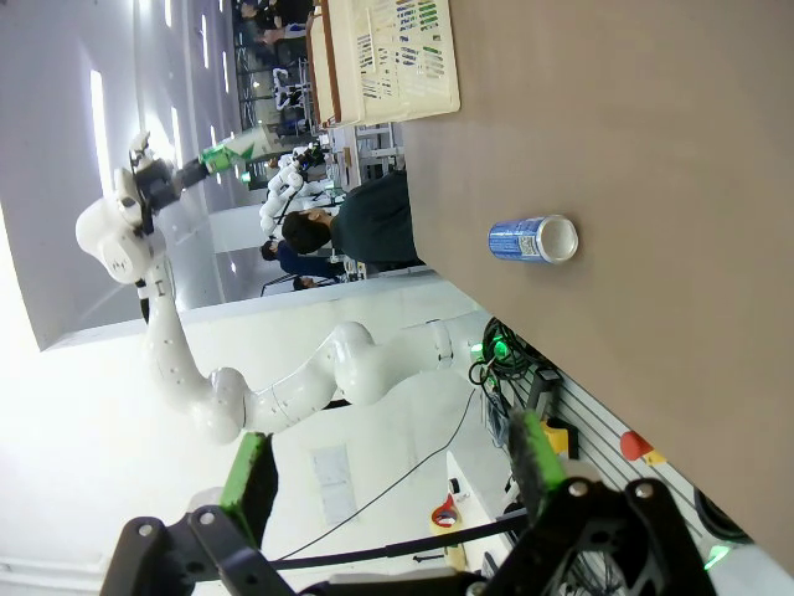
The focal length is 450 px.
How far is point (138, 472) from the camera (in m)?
1.967
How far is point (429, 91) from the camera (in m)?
0.659
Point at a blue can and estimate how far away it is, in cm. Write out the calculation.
Pixel: (535, 239)
Edges: (533, 217), (533, 262)
Span in pixels = 262 − 217 = 45 px
Real span ≈ 4.9 cm
Depth = focal length × real span / span in pixels = 450 × 4.9 / 45 = 49.0 cm
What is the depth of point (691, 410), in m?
0.320
